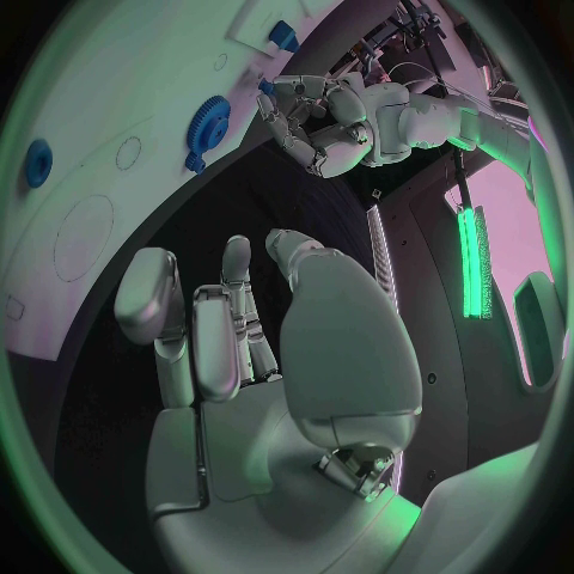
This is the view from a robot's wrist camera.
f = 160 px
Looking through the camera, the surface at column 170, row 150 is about 115 mm away.
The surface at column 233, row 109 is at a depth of 167 mm.
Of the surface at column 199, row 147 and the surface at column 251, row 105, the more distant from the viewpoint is the surface at column 251, row 105.
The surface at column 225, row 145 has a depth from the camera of 230 mm.
